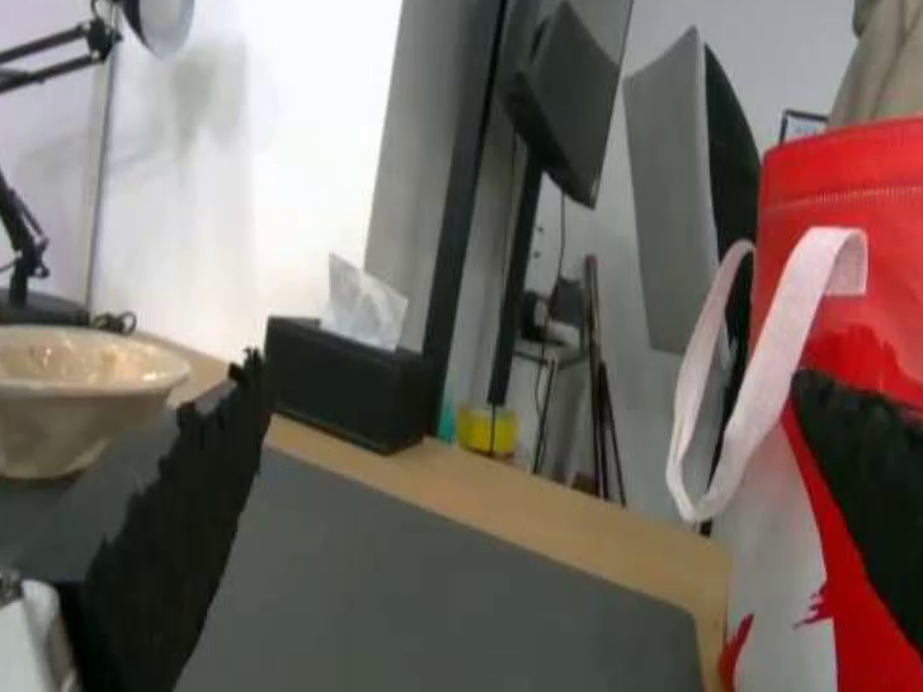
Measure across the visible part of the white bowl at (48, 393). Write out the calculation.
Real size ≈ 12.7 cm
Edge pixels: (48, 328), (48, 478)
Apparent size = 478 - 328 = 150 px
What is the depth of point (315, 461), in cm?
72.5
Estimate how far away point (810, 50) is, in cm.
285.2
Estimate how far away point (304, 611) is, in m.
0.443
